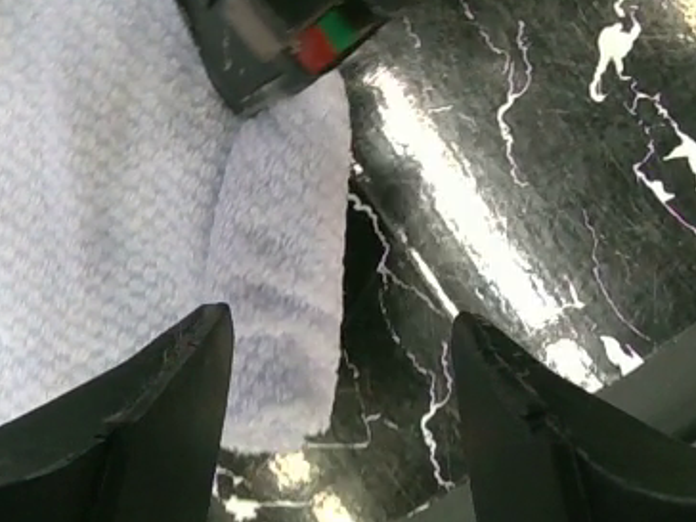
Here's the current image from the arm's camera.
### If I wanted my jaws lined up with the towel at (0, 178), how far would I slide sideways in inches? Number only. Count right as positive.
-3.6

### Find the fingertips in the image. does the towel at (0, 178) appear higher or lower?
higher

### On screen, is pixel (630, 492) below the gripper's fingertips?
yes

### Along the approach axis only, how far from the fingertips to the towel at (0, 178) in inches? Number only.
2.2

